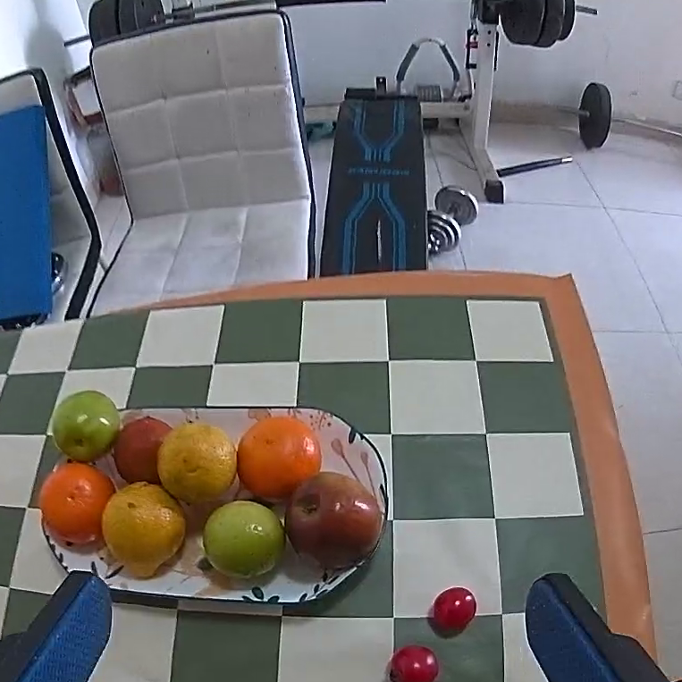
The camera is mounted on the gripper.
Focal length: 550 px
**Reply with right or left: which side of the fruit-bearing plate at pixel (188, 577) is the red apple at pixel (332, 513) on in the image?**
right

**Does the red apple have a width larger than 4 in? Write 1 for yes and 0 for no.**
0

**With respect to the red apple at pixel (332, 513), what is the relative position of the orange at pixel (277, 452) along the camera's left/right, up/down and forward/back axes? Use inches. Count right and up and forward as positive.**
(-1.5, 1.5, 1.6)

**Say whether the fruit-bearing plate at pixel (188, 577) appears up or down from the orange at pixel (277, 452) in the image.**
down

